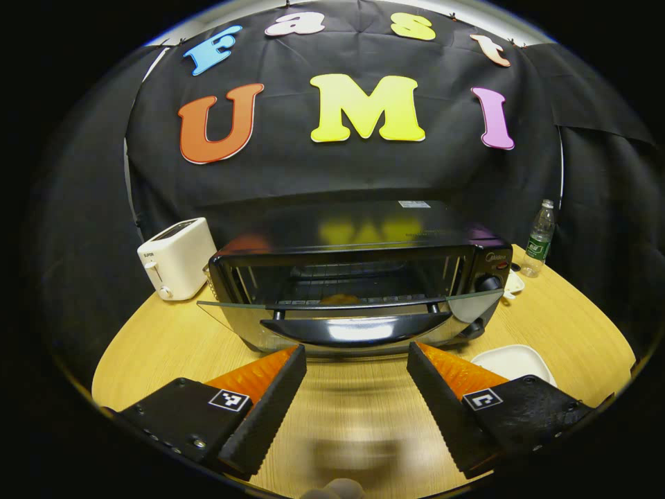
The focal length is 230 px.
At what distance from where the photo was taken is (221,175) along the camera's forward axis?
54.8cm

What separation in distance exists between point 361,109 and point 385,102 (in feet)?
0.256

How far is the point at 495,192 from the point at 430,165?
0.263 meters

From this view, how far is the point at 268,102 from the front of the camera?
474 millimetres

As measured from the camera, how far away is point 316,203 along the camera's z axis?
58.2 centimetres

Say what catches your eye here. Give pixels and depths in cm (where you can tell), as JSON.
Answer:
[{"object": "electric oven", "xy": [362, 284], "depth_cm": 35.4}, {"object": "white plate", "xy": [515, 362], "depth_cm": 19.0}, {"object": "bench", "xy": [161, 347]}, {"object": "toaster", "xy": [176, 258], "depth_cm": 37.3}, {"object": "bottle", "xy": [538, 238], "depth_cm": 31.9}, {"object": "clear glass door", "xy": [224, 314]}]

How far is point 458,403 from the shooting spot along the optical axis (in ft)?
0.186

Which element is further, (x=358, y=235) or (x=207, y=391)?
(x=358, y=235)

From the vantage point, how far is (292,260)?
0.192 meters

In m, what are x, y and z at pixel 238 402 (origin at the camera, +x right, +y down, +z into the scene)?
(-0.041, 0.069, 0.063)

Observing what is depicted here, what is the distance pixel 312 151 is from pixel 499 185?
601 mm

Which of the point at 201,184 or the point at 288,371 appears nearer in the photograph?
the point at 288,371

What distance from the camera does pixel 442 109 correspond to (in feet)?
1.556

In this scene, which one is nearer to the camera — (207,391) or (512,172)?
(207,391)

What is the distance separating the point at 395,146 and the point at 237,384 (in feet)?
2.073

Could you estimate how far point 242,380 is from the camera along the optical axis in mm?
89

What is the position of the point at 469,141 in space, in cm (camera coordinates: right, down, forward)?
(40.3, -38.6, 50.2)

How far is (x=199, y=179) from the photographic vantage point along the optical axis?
548 millimetres
